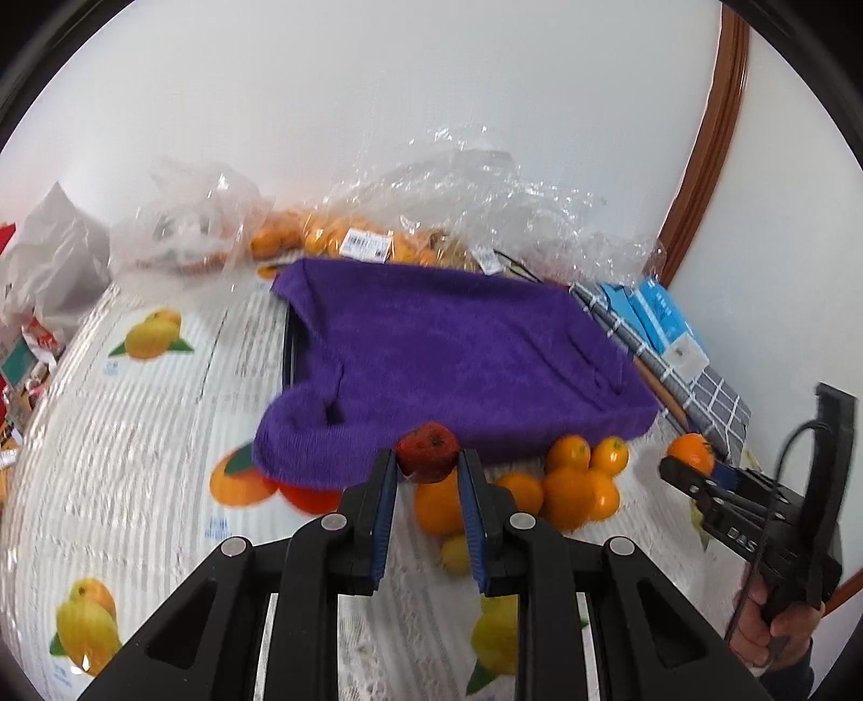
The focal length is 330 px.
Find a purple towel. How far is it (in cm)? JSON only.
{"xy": [501, 361], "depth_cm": 30.2}
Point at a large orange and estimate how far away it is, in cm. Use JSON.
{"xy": [570, 451], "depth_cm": 20.6}
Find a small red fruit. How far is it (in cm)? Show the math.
Position in the image: (426, 453)
Edges: (415, 429), (443, 479)
Span in the image = √((443 − 415)² + (479 − 429)²) = 57 px
Real span ≈ 2.2 cm
Depth = focal length × real span / span in the image = 330 × 2.2 / 57 = 12.7 cm
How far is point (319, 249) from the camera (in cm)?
36.9
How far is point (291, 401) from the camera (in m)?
0.168
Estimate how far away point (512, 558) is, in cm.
6.7
